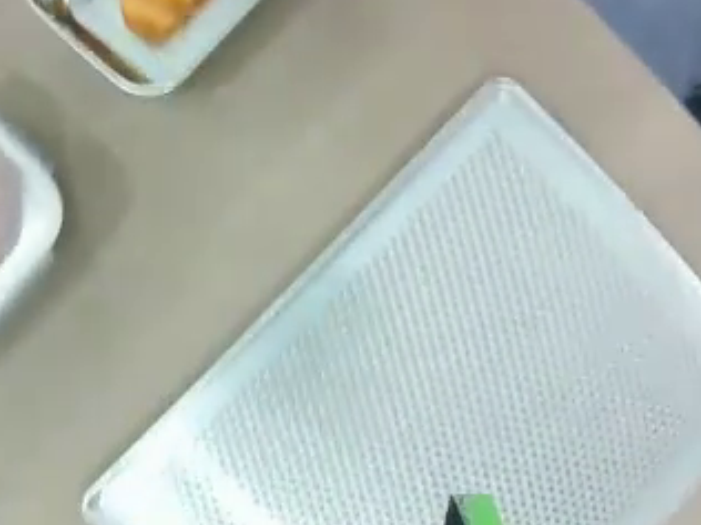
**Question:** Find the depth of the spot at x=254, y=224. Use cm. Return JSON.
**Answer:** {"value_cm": 51.3}

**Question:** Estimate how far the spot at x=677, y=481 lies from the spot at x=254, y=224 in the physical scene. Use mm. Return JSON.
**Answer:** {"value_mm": 351}

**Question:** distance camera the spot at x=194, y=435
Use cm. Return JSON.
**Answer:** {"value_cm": 51.6}

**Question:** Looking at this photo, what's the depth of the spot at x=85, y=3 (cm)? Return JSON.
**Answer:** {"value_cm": 49.3}

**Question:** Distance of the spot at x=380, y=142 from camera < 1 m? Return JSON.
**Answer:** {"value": true}

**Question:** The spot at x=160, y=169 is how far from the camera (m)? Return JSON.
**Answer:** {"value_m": 0.507}

